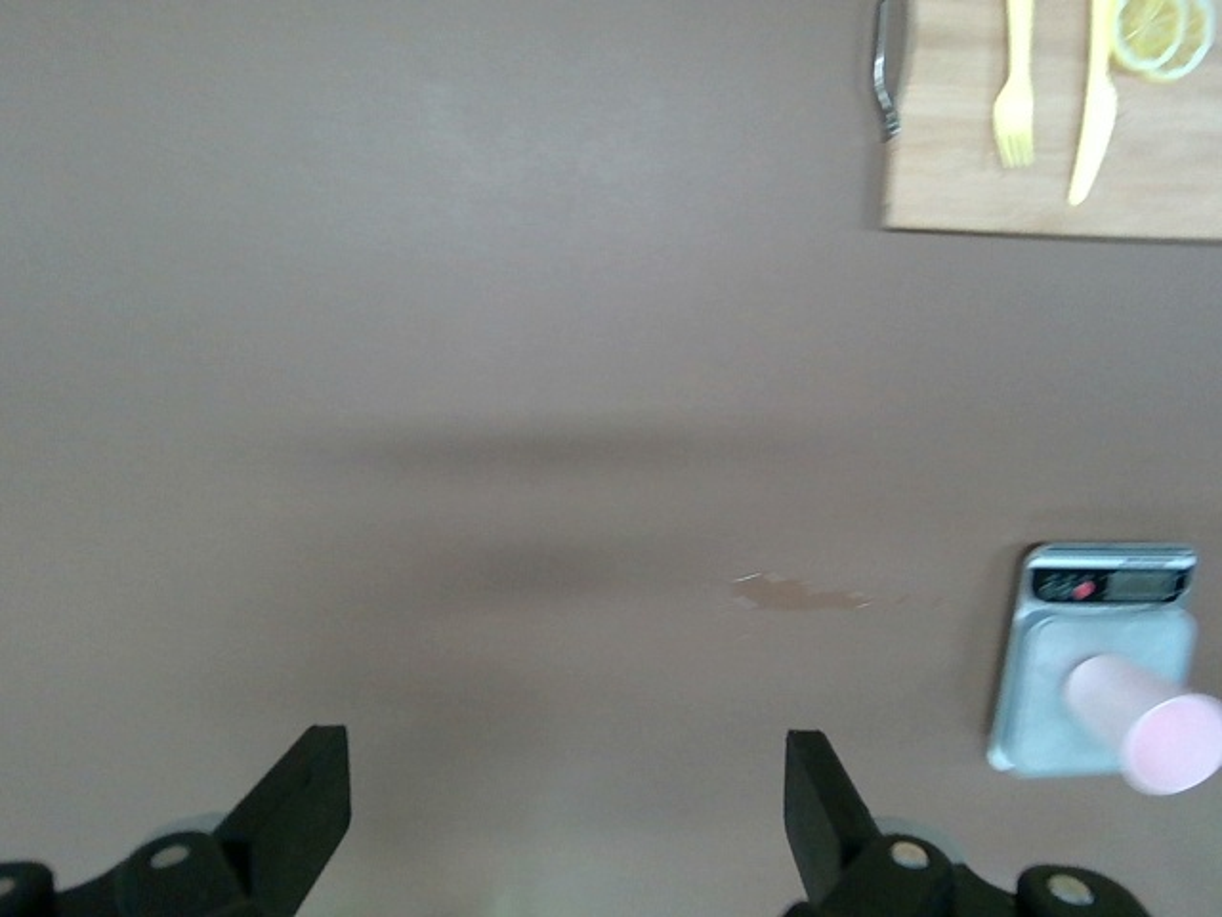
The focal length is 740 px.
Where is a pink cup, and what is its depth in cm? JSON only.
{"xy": [1165, 726], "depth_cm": 51.2}
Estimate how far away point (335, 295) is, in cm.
50.5
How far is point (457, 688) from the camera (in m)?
0.584
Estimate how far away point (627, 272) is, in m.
0.519
